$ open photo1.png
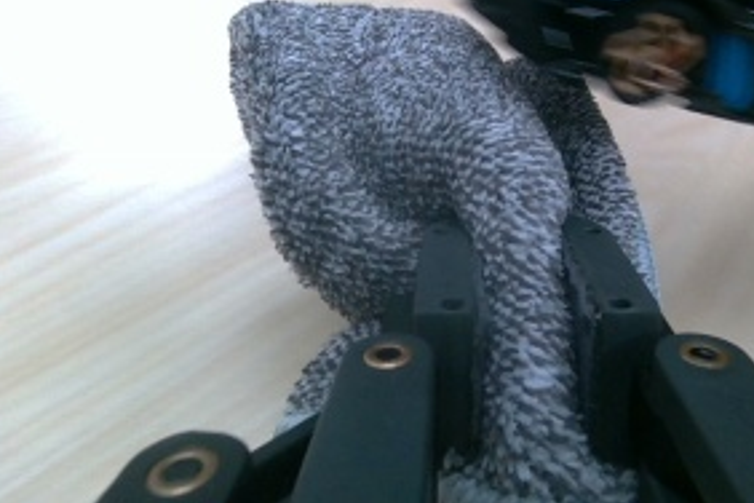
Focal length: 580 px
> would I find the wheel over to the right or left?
Right
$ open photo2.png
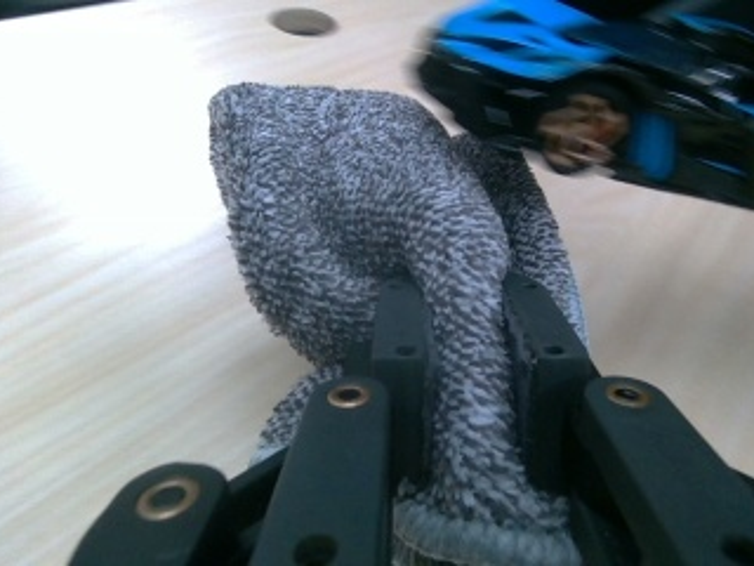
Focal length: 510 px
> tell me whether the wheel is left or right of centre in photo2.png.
Right
